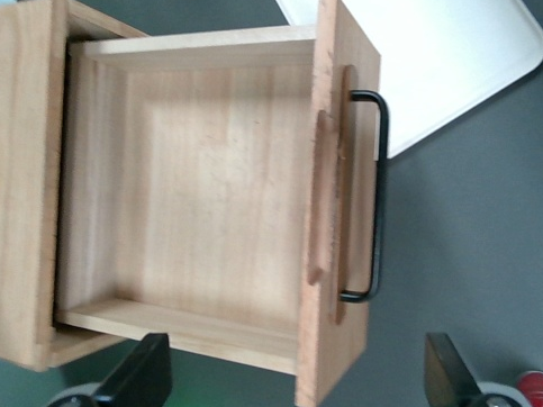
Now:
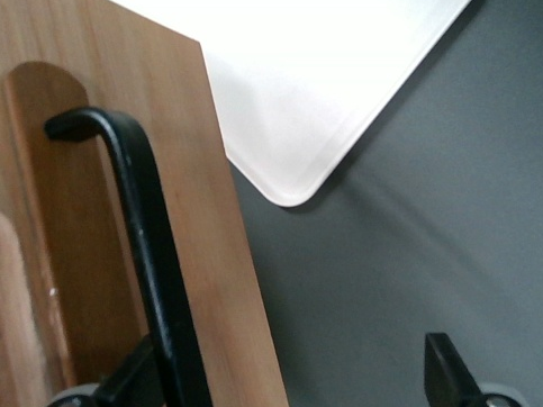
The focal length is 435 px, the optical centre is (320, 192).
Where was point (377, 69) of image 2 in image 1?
[458, 93]
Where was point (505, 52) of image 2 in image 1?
[540, 108]
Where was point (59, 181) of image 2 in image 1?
[349, 115]
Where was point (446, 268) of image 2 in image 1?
[461, 226]
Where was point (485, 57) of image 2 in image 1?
[527, 108]
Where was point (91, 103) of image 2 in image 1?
[357, 85]
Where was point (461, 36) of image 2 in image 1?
[517, 90]
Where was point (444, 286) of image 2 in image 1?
[456, 237]
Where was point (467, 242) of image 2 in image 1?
[479, 214]
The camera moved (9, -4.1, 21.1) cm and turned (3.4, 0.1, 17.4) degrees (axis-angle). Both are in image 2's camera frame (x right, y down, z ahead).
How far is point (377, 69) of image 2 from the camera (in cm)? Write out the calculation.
Match in image 1: (458, 93)
Lens distortion: small
Corrected for the turn = (458, 93) rotated by (-3.4, -0.1, -17.4) degrees = (424, 84)
Parallax in x = 424 - 377 = 47 px
Pixels from centre = 424 - 320 = 104 px
Depth = (focal length · move right - pixels from centre · move ahead) / parallax = (435 · 9 - 104 · 21.1) / 47 = (3915 - 2194.4) / 47 = 1720.6 / 47 = 36.6 cm
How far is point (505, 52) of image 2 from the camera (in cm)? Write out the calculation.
Match in image 1: (540, 108)
Lens distortion: small
Corrected for the turn = (540, 108) rotated by (-3.4, -0.1, -17.4) degrees = (505, 74)
Parallax in y = 74 - 52 = 22 px
Pixels from centre = 74 - 192 = -118 px
Depth = (focal length · move down - pixels from centre · move ahead) / parallax = (435 · (-4.1) - (-118) · 21.1) / 22 = (-1783.5 - (-2489.8)) / 22 = 706.3 / 22 = 32.1 cm
